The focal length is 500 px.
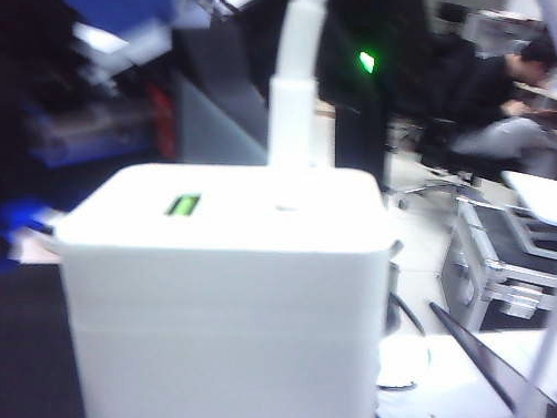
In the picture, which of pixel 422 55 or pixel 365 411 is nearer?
pixel 365 411

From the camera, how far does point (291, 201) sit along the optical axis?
0.071m

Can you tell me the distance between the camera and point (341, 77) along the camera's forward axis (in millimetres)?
359

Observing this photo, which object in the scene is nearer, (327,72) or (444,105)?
(327,72)

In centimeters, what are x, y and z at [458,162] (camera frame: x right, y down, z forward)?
(96.1, -24.8, 266.3)

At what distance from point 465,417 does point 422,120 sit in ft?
7.557

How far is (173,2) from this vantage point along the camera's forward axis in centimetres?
231.8

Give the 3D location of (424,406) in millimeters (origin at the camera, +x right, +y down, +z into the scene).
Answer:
(159, 216, 548)

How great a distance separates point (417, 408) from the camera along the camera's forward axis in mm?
545

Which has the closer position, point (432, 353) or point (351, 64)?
point (351, 64)

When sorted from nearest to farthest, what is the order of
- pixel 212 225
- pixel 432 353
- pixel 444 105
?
1. pixel 212 225
2. pixel 432 353
3. pixel 444 105

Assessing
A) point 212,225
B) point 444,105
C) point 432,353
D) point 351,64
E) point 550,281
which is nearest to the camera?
point 212,225

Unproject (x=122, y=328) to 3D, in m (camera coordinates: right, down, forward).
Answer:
(-0.021, 0.016, 0.068)

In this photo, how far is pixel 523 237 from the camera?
1652mm

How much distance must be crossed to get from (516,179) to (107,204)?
1.897 m

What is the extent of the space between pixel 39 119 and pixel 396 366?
1.775 feet

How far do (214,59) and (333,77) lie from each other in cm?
22.9

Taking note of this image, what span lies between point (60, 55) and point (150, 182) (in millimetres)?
86

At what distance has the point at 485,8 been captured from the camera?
13.098 ft

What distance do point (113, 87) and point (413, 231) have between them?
2542 mm

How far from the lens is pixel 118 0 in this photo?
224.0 centimetres

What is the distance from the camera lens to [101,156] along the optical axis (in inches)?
5.90

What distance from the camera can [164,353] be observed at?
69 mm
